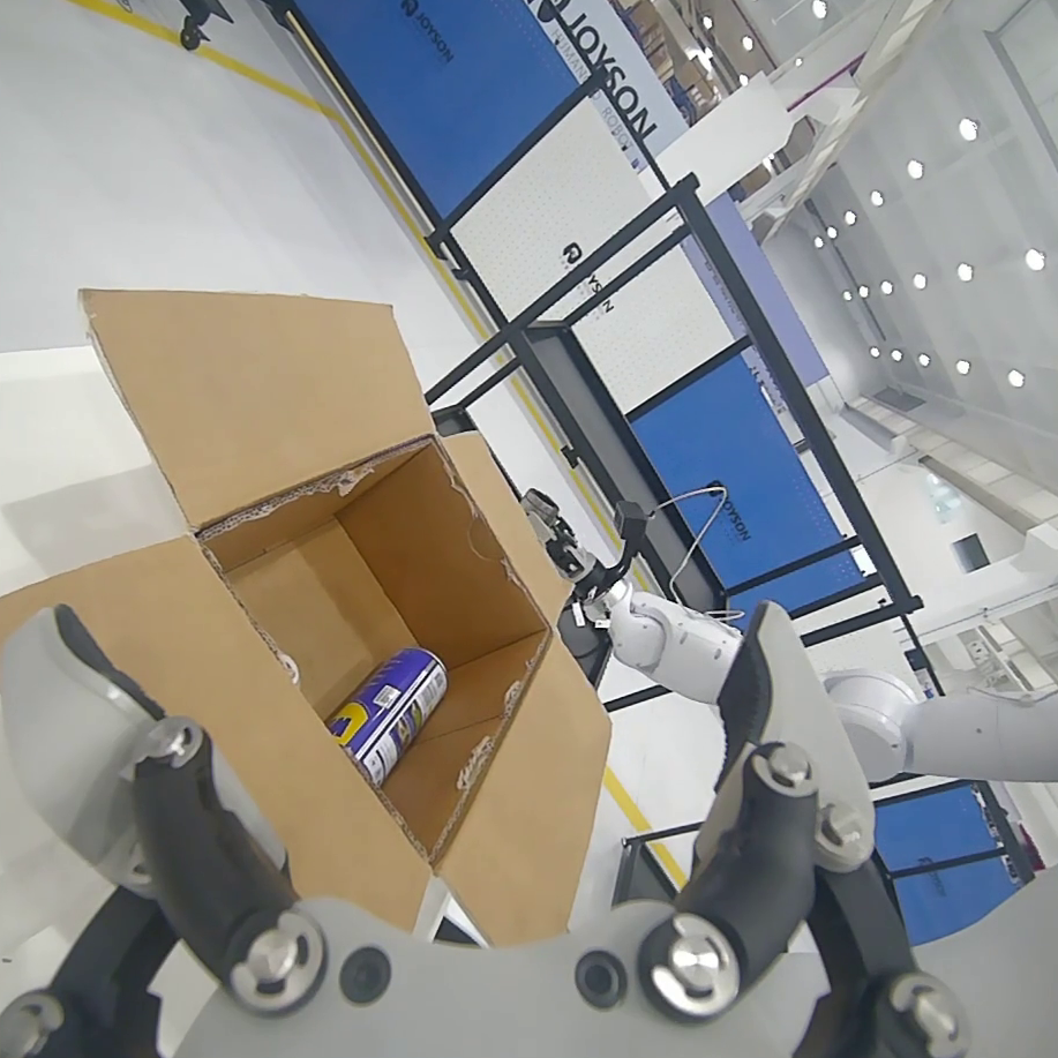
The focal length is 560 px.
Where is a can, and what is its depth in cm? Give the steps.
Pixel: (382, 718)
Opposite edges: (363, 684), (417, 732)
Apparent size = √((417 - 363)² + (732 - 684)²) = 72 px
Real size ≈ 6.3 cm
Distance = focal length · real size / apparent size = 560 · 6.3 / 72 = 49.0 cm
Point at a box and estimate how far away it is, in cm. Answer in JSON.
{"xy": [340, 537], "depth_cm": 59.9}
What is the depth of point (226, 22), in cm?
229.6
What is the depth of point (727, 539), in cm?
309.0
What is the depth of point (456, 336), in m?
2.794
